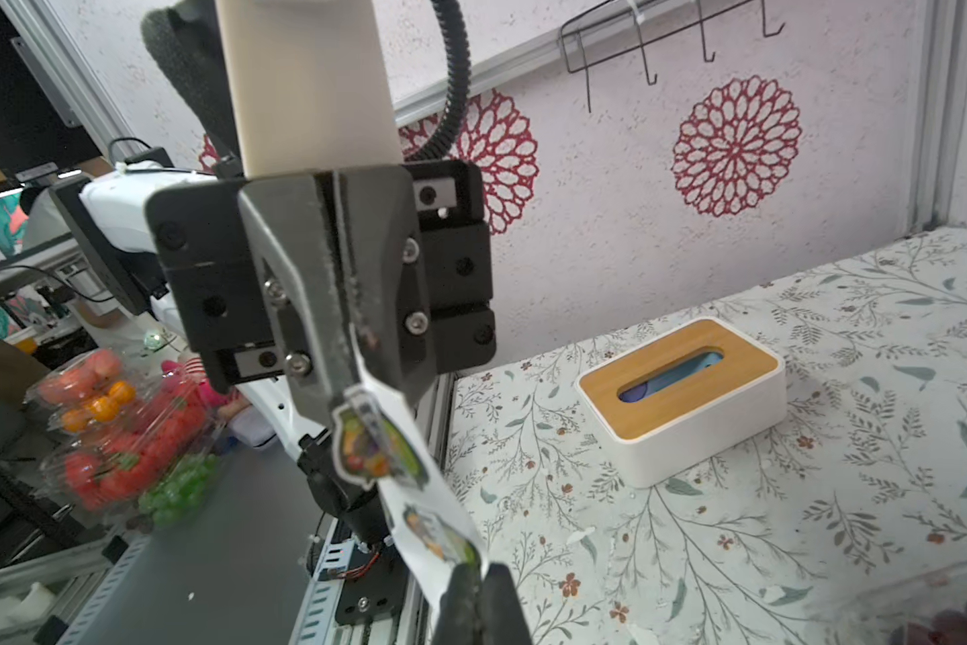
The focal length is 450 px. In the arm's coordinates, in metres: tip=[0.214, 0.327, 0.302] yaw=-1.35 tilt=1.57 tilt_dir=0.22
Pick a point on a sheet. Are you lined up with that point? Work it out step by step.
Sheet: at (394, 473)
Spot straight below the gripper: (484, 593)
Error right in the picture ≈ -0.007 m
Error up in the picture ≈ 0.004 m
Picture right, in the arm's axes = (cos(yaw), sin(yaw)) = (cos(-1.35), sin(-1.35)) = (0.219, -0.976)
Picture up, in the arm's axes = (-sin(yaw), cos(yaw)) = (0.976, 0.219)
Move = error right × picture right + error up × picture up = -0.007 × (0.219, -0.976) + 0.004 × (0.976, 0.219) = (0.002, 0.008) m
New position = tip + move = (0.214, 0.327) + (0.002, 0.008) = (0.216, 0.335) m
Length of the move = √(0.002² + 0.008²) = 0.008 m
Lined up (within 0.02 m)? 0.008 < 0.02, so yes
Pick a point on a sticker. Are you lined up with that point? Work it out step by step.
Sticker: at (444, 543)
Spot straight below the gripper: (484, 593)
Error right in the picture ≈ -0.004 m
Error up in the picture ≈ 0.003 m
Picture right, in the arm's axes = (cos(yaw), sin(yaw)) = (cos(-1.35), sin(-1.35)) = (0.219, -0.976)
Picture up, in the arm's axes = (-sin(yaw), cos(yaw)) = (0.976, 0.219)
Move = error right × picture right + error up × picture up = -0.004 × (0.219, -0.976) + 0.003 × (0.976, 0.219) = (0.002, 0.005) m
New position = tip + move = (0.214, 0.327) + (0.002, 0.005) = (0.216, 0.332) m
Length of the move = √(0.002² + 0.005²) = 0.005 m
Lined up (within 0.02 m)? 0.005 < 0.02, so yes
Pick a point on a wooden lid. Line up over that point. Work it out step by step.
Wooden lid: at (679, 396)
Spot straight below the gripper: (484, 593)
Error right in the picture ≈ 0.128 m
Error up in the picture ≈ 0.310 m
Picture right, in the arm's axes = (cos(yaw), sin(yaw)) = (cos(-1.35), sin(-1.35)) = (0.219, -0.976)
Picture up, in the arm's axes = (-sin(yaw), cos(yaw)) = (0.976, 0.219)
Move = error right × picture right + error up × picture up = 0.128 × (0.219, -0.976) + 0.310 × (0.976, 0.219) = (0.331, -0.057) m
New position = tip + move = (0.214, 0.327) + (0.331, -0.057) = (0.545, 0.270) m
Length of the move = √(0.331² + (-0.057)²) = 0.336 m
Already lined up (within 0.02 m)? 0.336 ≥ 0.02, so no
